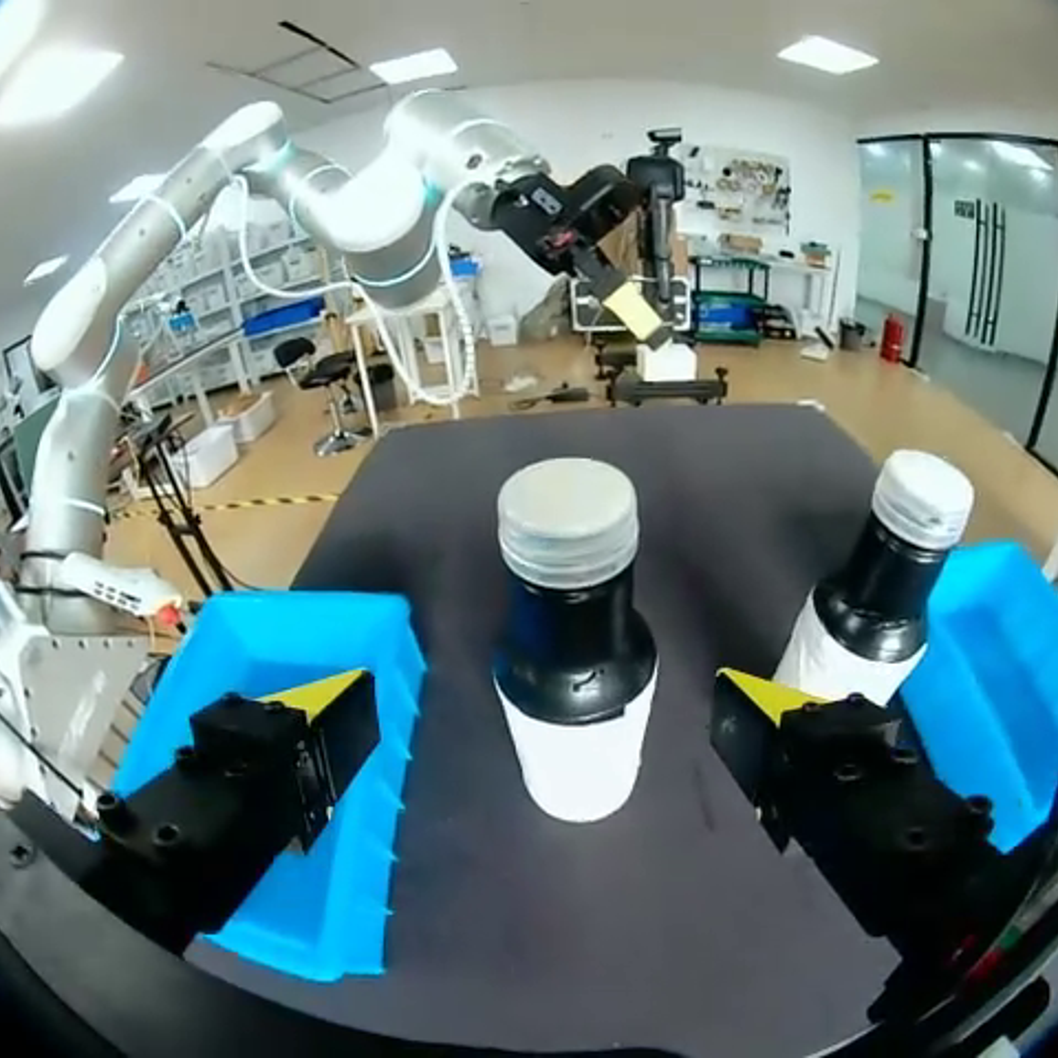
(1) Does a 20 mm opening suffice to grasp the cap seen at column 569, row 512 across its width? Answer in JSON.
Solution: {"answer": false}
